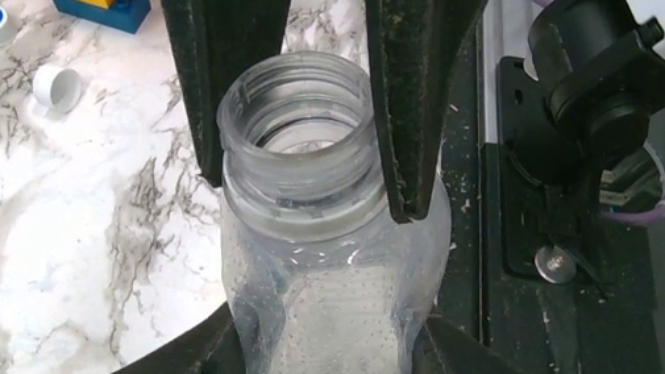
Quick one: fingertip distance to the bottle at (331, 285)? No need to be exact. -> 6 cm
